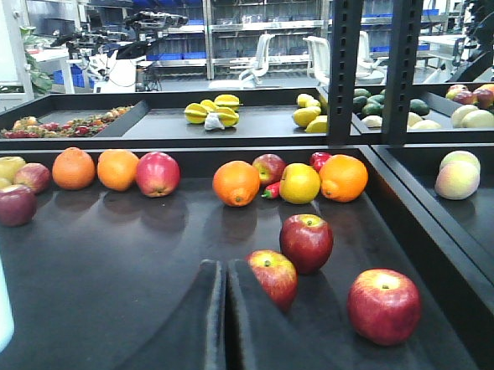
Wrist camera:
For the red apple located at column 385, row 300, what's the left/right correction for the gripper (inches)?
About 7.0 in to the right.
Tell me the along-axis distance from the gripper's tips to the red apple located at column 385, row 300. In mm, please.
About 271 mm along the axis.
